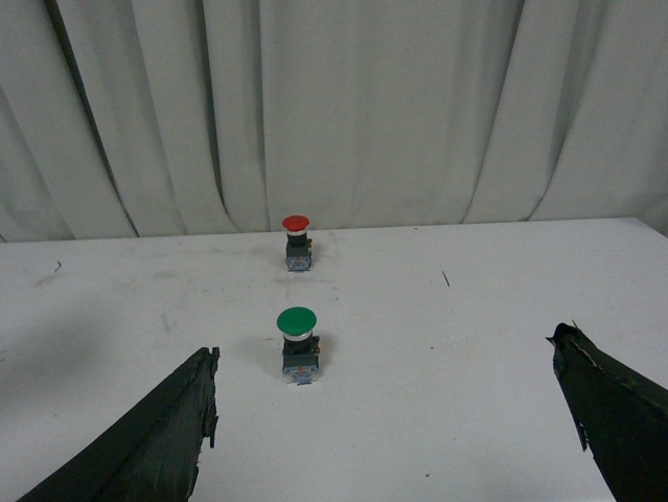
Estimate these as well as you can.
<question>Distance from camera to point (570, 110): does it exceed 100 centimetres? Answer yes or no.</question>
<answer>no</answer>
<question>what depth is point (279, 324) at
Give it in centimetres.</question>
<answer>40.4 centimetres</answer>
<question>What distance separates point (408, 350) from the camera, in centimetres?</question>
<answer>46.8 centimetres</answer>
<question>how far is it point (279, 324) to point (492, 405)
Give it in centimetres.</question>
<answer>22.2 centimetres</answer>
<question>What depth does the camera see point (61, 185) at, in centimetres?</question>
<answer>64.9 centimetres</answer>
